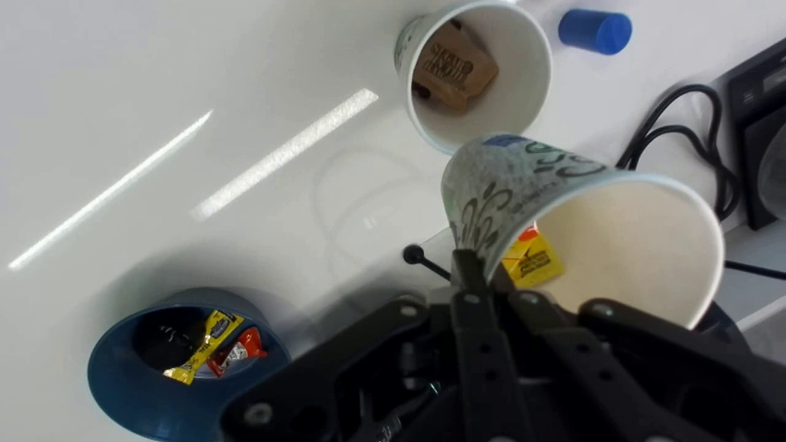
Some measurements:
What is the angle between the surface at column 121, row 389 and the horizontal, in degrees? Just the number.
71
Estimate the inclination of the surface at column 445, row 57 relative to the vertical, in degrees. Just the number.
55
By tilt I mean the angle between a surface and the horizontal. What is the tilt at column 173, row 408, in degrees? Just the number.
68
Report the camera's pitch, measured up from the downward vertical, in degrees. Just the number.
29
